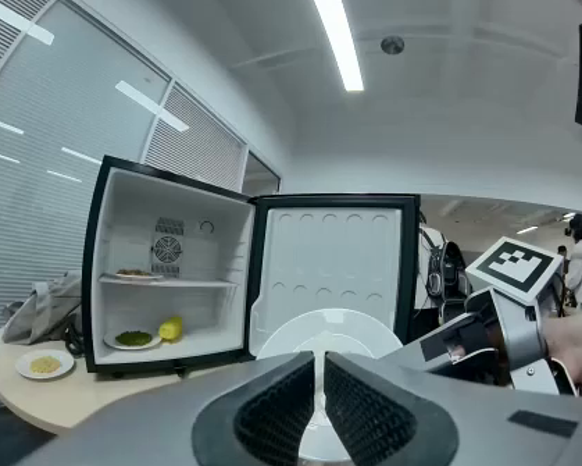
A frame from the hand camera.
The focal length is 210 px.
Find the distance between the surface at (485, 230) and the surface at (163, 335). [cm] 418
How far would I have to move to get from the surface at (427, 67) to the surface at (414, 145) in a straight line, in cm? 98
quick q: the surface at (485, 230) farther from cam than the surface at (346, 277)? Yep.
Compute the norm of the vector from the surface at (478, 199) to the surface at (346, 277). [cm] 274
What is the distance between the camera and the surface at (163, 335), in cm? 48
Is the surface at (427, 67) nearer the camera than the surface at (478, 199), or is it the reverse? surface at (427, 67)
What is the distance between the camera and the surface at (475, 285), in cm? 13
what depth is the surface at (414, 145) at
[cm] 238
